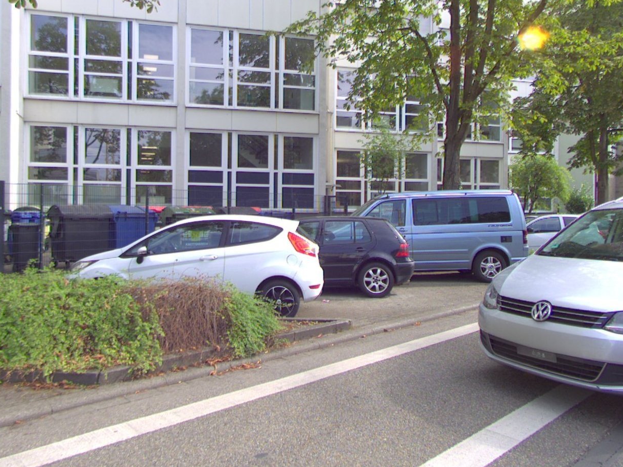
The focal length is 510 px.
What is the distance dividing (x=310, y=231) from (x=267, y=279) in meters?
1.12

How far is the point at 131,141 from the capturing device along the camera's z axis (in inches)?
679

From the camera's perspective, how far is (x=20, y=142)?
51.5 ft

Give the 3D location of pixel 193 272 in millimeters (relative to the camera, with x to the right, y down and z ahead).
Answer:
(-1633, 523, 6922)

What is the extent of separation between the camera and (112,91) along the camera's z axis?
675 inches

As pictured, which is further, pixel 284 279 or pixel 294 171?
pixel 294 171

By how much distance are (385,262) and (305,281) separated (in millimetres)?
2597

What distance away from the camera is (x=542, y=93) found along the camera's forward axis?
22.6m

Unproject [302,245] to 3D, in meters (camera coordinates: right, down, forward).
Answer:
(-0.14, 0.16, 7.07)

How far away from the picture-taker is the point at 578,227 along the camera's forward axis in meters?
5.68

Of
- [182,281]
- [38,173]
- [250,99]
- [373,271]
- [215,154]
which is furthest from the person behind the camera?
[215,154]

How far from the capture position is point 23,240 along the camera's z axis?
33.4ft

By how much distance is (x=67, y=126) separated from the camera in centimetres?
1651

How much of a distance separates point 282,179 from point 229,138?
3312mm

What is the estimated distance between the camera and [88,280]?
618cm

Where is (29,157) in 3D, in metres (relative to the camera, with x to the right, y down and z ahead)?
(-9.84, -2.53, 16.64)

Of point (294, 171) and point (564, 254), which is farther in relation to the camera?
point (294, 171)

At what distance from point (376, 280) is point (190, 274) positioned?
13.6 feet

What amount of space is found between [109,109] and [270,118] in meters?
5.89

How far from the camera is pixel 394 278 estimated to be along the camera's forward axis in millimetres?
9209

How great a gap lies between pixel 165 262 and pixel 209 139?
649 inches

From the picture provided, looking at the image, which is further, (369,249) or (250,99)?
(250,99)

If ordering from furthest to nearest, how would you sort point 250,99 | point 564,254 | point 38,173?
point 250,99 > point 38,173 > point 564,254
